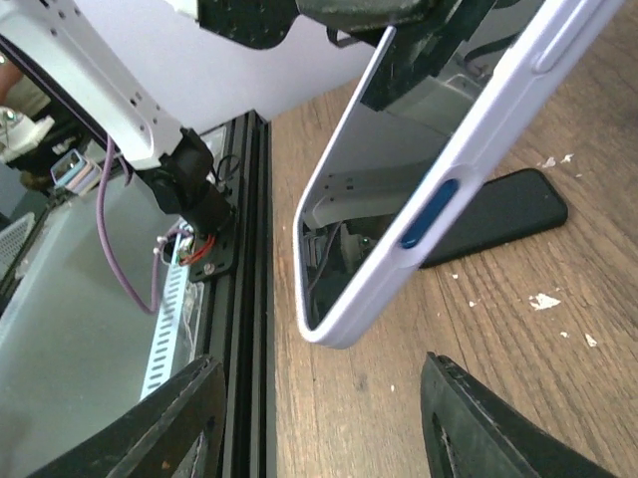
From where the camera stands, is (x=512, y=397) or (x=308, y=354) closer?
(x=512, y=397)

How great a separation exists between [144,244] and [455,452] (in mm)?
651

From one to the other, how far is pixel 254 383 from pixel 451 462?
0.356m

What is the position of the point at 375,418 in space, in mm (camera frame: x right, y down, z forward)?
(48, 150, 322)

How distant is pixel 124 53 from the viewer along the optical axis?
68.4cm

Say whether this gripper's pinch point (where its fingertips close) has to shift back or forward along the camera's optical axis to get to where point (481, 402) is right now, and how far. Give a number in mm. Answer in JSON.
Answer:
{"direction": "back", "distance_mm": 25}

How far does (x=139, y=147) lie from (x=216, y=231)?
15.9 cm

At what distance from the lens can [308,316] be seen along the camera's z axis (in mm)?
110

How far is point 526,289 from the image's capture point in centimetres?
33.5

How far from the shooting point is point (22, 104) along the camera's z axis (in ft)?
4.286

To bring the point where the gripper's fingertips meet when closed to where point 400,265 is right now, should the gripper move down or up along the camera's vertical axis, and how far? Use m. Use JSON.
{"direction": "up", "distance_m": 0.028}

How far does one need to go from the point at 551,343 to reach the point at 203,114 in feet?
2.359

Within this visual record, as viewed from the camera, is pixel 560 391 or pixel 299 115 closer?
pixel 560 391

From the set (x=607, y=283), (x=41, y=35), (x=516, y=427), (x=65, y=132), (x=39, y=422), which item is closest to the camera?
(x=516, y=427)

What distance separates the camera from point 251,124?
0.740m

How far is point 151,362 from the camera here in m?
0.465

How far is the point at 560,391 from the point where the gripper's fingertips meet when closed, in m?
0.266

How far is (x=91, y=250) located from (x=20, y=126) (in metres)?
0.840

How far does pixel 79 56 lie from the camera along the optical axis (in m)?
0.364

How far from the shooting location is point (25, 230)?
1195 millimetres

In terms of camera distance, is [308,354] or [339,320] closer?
[339,320]

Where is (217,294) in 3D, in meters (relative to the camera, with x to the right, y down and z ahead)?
(-0.126, 0.071, 0.495)

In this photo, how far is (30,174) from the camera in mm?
1472

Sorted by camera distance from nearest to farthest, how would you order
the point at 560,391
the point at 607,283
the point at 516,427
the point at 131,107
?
the point at 516,427 → the point at 560,391 → the point at 607,283 → the point at 131,107

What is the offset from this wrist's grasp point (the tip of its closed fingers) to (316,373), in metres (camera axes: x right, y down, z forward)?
(-0.002, 0.094, 0.275)

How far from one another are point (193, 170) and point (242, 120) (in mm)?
330

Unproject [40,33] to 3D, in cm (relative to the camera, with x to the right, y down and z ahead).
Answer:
(-24.5, -18.2, 34.1)
